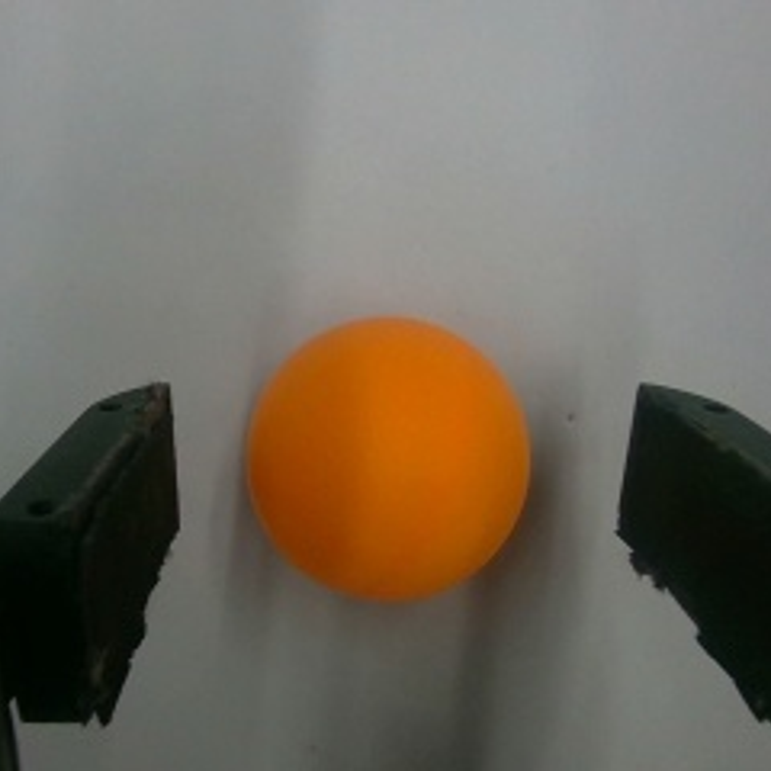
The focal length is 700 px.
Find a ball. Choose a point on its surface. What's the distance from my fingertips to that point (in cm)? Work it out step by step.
Where the fingertips would meet: pixel (400, 432), depth ≈ 11.4 cm
Ball: pixel (390, 460), depth ≈ 8.8 cm
Forward = object depth - fingertip depth = 8.8 - 11.4 = -2.6 cm
Right of the fingertips ≈ -0.3 cm
Down from the fingertips ≈ 0.2 cm
Total distance = √(forward² + right² + down²) = √((-2.6)² + (-0.3)² + 0.2²) = 2.6 cm
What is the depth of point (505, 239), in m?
0.12
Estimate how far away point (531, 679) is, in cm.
12.2
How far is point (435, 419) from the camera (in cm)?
8.9
